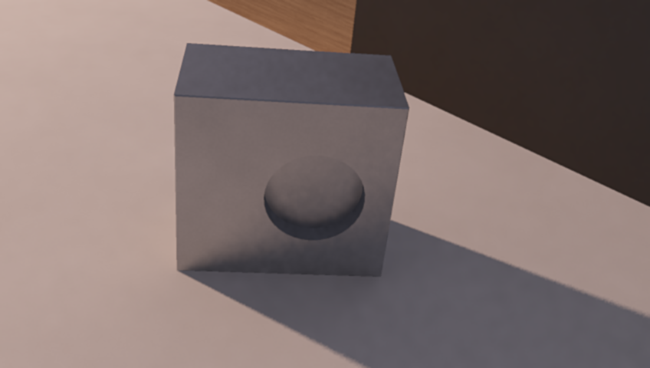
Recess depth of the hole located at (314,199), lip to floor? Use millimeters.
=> 8
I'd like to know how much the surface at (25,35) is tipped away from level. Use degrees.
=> 0
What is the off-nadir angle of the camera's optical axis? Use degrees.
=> 58
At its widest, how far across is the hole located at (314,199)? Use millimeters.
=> 39
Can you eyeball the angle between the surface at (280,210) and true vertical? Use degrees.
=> 0
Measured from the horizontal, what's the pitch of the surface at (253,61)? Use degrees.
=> 0
